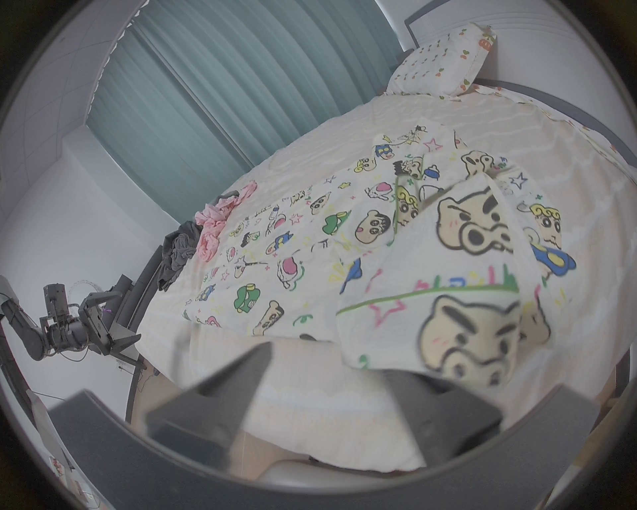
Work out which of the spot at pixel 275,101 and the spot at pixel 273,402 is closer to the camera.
That would be the spot at pixel 273,402.

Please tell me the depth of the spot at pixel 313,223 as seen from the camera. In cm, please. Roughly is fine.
About 27 cm from the camera.

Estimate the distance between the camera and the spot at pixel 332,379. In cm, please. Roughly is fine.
Its depth is about 12 cm.

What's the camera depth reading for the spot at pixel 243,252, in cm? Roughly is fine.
Roughly 34 cm.

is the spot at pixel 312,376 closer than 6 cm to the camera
no

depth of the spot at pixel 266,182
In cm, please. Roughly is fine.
Roughly 63 cm.

